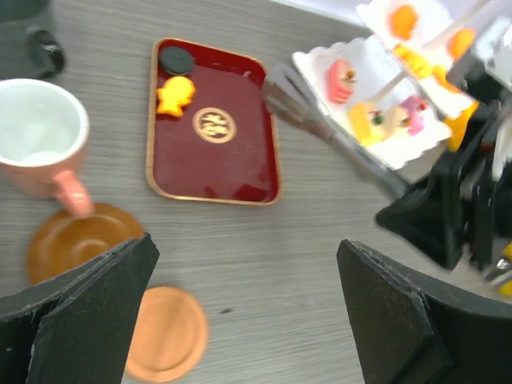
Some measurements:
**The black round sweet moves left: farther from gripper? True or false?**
true

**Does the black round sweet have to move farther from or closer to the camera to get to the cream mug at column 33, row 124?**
closer

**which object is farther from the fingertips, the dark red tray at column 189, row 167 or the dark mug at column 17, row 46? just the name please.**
the dark mug

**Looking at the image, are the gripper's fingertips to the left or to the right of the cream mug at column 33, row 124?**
right

